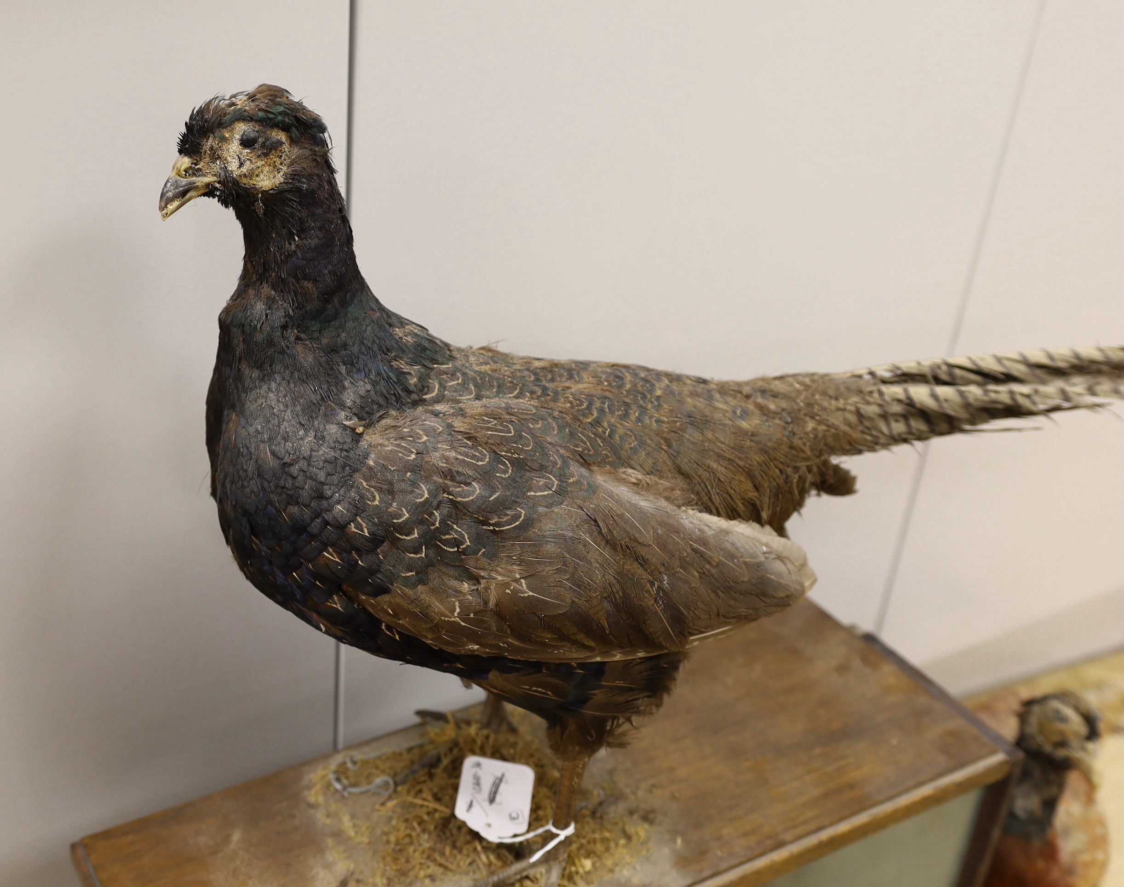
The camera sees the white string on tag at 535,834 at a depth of seventy centimetres.
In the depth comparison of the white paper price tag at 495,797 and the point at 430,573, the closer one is the point at 430,573.
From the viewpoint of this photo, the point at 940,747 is eighty centimetres away.
